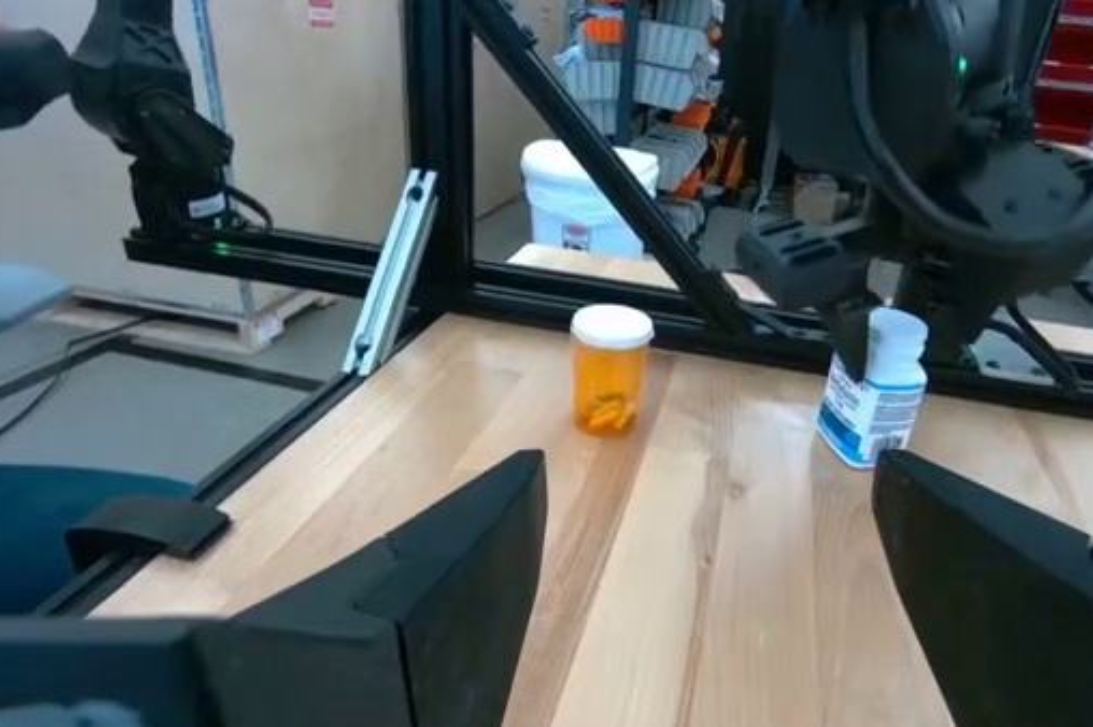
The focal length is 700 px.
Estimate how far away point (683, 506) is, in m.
0.354
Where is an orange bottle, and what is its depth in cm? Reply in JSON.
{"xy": [609, 368], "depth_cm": 38.5}
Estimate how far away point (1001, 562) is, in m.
0.074
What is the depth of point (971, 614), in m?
0.079
